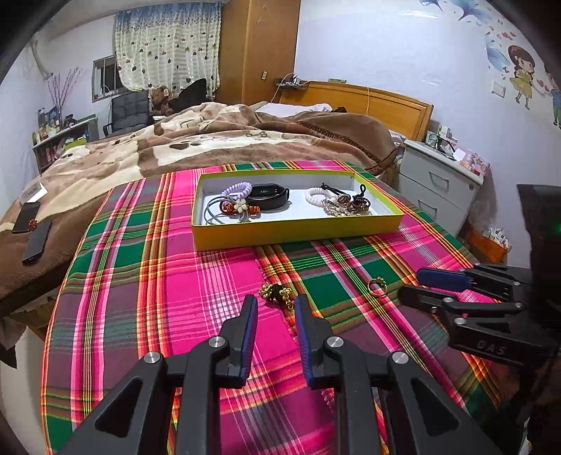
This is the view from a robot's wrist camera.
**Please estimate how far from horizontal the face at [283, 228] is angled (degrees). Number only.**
89

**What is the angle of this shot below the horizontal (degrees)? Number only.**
35

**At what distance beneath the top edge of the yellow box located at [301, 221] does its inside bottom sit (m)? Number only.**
0.03

